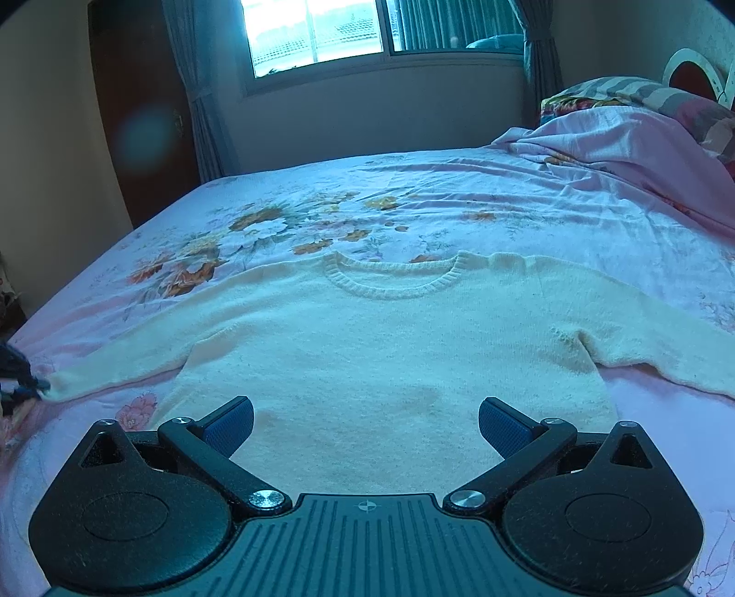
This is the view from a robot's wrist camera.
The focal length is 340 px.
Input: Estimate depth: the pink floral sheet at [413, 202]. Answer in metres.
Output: 0.608
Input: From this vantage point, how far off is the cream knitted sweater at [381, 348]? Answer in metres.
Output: 0.295
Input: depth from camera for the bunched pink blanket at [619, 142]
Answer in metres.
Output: 0.527
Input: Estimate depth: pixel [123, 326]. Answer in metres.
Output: 0.417
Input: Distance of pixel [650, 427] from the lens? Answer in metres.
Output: 0.178
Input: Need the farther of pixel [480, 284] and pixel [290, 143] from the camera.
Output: pixel [290, 143]
